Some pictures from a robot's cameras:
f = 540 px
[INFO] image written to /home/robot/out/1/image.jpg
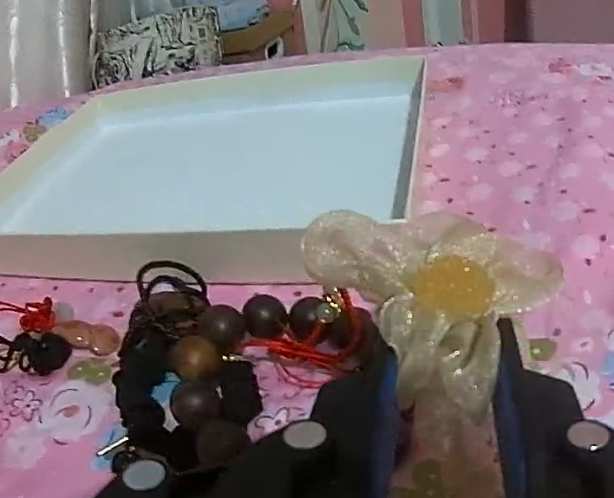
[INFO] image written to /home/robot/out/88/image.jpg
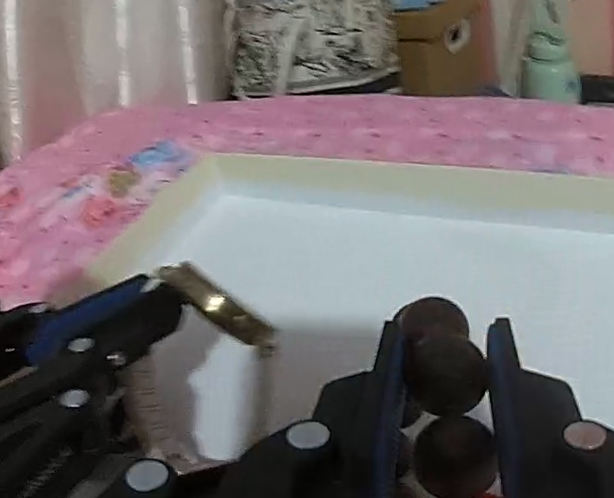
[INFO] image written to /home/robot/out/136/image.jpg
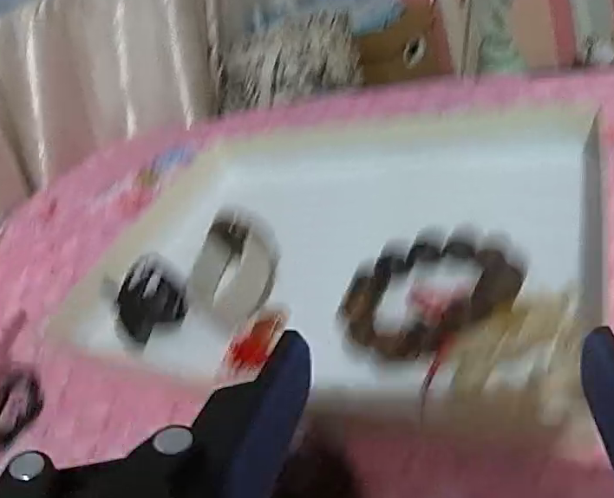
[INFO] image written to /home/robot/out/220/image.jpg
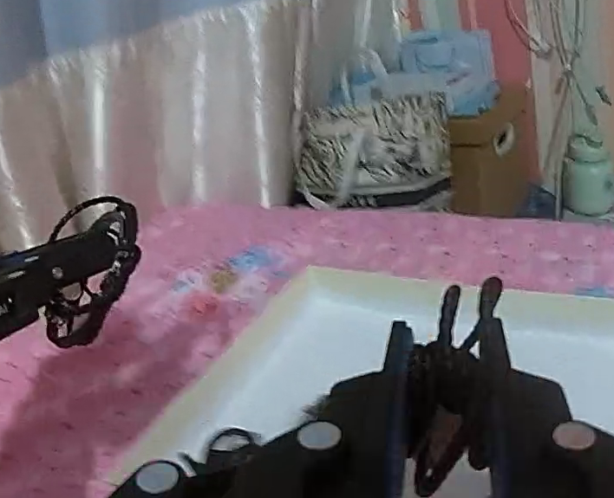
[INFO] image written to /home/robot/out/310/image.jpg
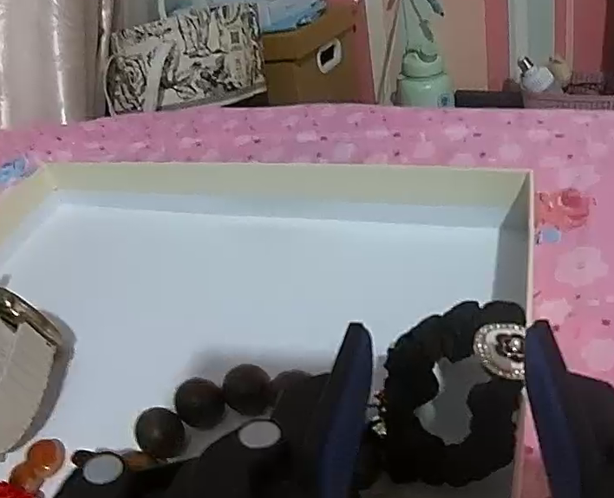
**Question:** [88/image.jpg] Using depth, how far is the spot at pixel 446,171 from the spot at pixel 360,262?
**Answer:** 6.6 centimeters

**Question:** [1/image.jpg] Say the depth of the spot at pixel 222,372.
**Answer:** About 19.9 centimeters from the camera.

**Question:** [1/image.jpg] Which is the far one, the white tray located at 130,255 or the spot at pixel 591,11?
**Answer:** The spot at pixel 591,11, it's more distant.

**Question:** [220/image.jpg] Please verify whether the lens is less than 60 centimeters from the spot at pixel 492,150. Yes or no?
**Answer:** No

